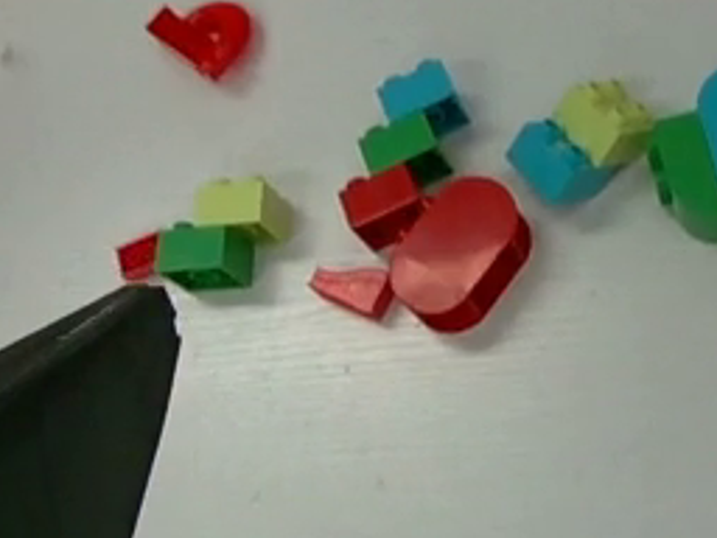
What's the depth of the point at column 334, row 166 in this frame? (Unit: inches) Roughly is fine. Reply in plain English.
Its depth is about 20 inches.
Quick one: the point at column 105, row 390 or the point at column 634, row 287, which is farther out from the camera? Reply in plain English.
It's the point at column 634, row 287.
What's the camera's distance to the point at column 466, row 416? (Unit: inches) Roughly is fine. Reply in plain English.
About 18 inches.
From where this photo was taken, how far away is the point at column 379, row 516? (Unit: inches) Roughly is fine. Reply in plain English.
18 inches or so.
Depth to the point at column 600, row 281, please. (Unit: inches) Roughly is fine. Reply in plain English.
I'd estimate 18 inches.
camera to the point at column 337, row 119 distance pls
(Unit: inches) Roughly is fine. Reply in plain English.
It's about 20 inches away.
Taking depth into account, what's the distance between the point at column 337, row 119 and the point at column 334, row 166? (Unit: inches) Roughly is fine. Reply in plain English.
Just about 1 inch.
